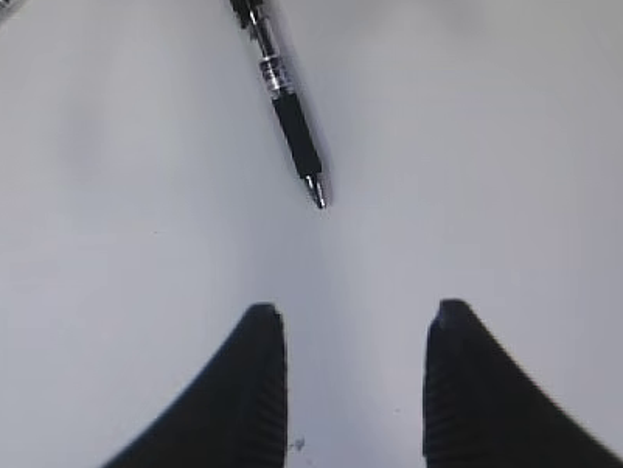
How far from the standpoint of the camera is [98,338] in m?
0.37

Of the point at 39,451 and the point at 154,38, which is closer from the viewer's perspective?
the point at 154,38

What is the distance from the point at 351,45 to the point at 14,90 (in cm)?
15.8

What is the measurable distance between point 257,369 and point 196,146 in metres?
0.27

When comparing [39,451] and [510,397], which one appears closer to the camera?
[510,397]

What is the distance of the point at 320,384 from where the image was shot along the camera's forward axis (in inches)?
14.25

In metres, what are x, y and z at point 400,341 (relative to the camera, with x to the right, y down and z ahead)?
(0.041, 0.049, 0.356)

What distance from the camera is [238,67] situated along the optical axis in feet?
1.15

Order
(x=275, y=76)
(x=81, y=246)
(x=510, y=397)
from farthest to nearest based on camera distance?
(x=81, y=246), (x=275, y=76), (x=510, y=397)

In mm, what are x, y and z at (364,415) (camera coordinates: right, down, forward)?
(25, 84, 362)

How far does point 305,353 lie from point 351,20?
0.509 ft

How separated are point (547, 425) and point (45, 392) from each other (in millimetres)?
331

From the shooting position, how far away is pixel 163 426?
3.37 inches

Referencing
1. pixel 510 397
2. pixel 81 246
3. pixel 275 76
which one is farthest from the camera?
pixel 81 246

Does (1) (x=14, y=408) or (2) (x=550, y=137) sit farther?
(1) (x=14, y=408)

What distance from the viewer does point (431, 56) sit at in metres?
0.34

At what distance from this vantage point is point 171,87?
1.159 feet

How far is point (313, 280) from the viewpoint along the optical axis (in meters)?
0.36

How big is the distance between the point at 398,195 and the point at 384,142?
25 millimetres

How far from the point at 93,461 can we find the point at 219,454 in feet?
1.05

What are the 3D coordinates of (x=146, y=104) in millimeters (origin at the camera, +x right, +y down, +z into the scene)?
(-76, -60, 355)

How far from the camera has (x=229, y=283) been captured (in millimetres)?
361

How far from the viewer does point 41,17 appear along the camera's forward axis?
1.165 feet
